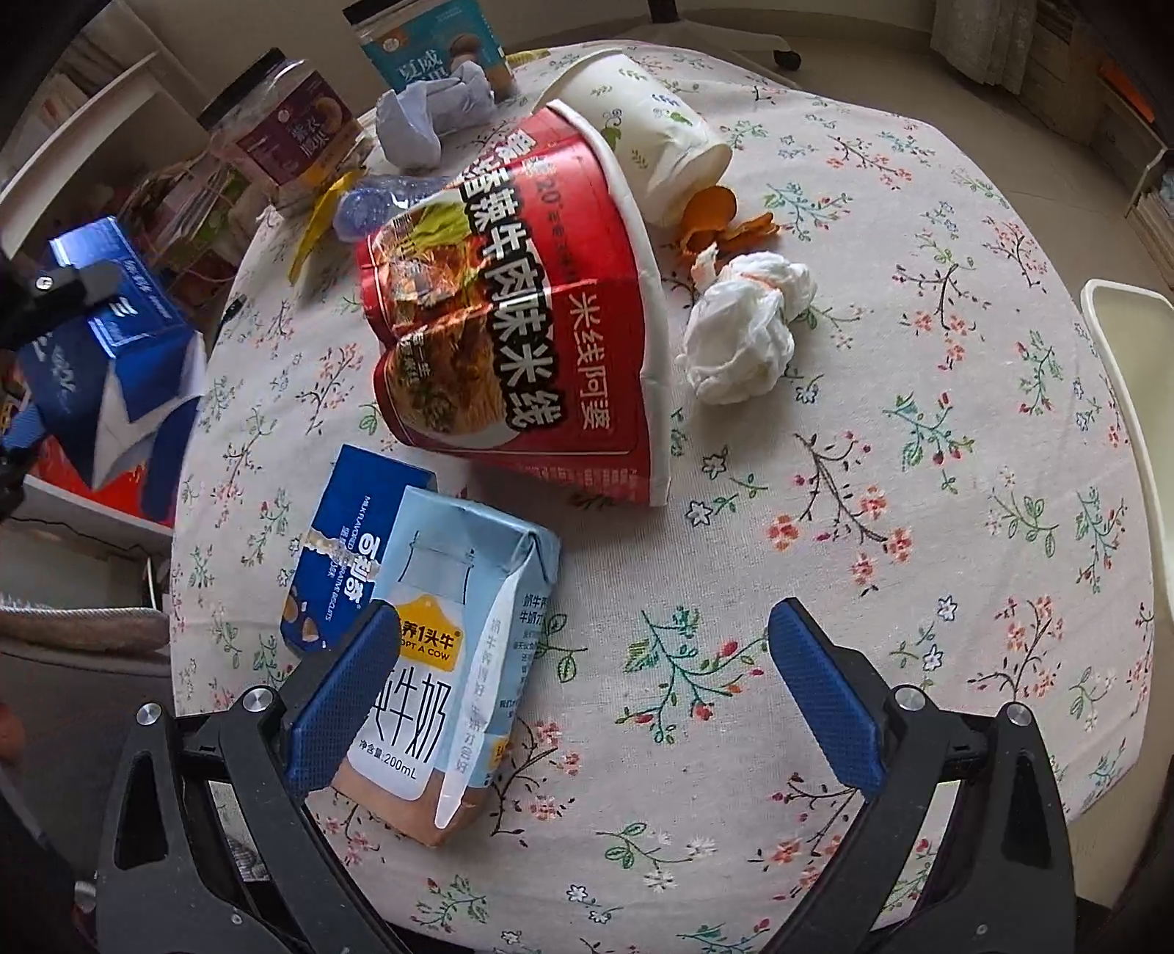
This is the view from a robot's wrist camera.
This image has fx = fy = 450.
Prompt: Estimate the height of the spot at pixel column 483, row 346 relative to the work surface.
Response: 6.2 cm

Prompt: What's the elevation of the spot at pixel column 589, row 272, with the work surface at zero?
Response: 6.6 cm

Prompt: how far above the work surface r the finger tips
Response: 2.3 cm

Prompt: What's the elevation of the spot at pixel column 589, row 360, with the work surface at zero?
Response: 5.1 cm

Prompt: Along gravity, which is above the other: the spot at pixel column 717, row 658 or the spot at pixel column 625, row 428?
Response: the spot at pixel column 625, row 428

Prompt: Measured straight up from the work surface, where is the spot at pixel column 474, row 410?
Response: 4.9 cm

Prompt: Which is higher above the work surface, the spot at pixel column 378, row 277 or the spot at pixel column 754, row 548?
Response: the spot at pixel column 378, row 277

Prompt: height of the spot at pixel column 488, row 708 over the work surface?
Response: 2.5 cm

